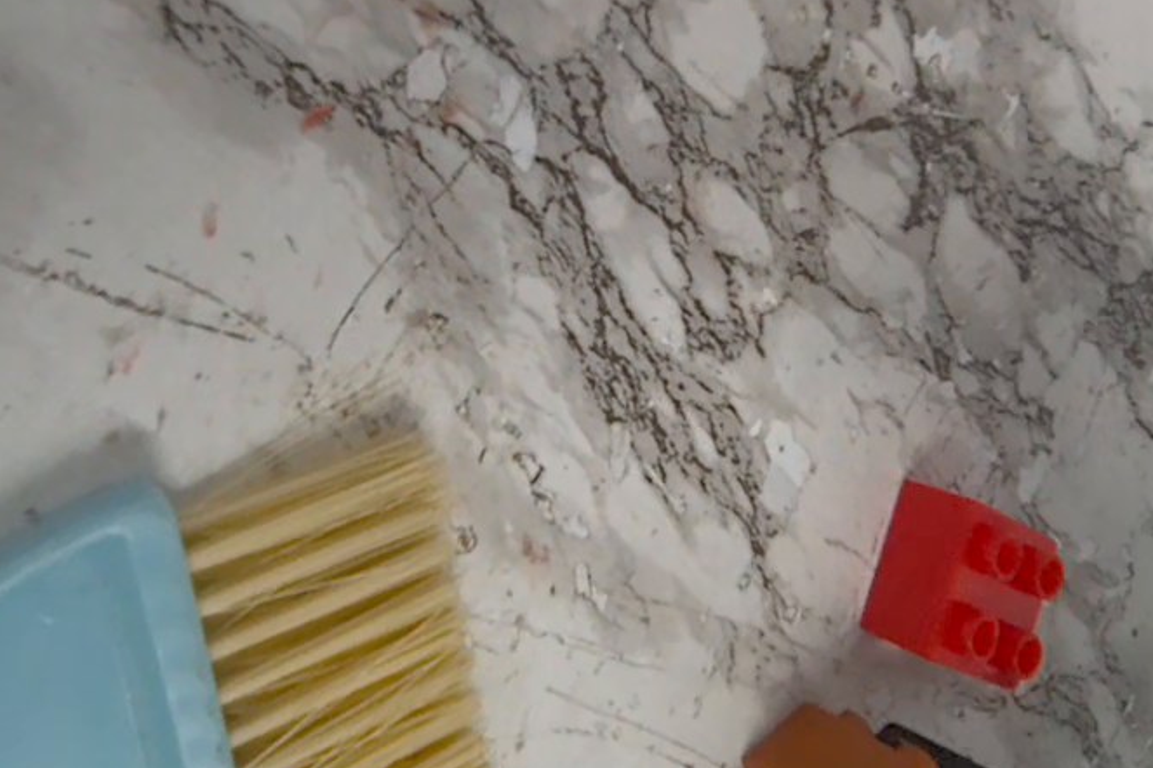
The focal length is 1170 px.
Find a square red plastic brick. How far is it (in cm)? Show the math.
Pixel: (966, 577)
Edge pixels: (881, 556), (1041, 614)
Size in pixels = sqrt((1041 - 881)^2 + (614 - 556)^2) = 170 px
Real size ≈ 3.5 cm
Depth = focal length * real size / size in pixels = 1170 * 3.5 / 170 = 24.1 cm
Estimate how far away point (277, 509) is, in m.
0.170
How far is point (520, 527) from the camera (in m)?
0.202
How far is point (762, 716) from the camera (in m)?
0.235
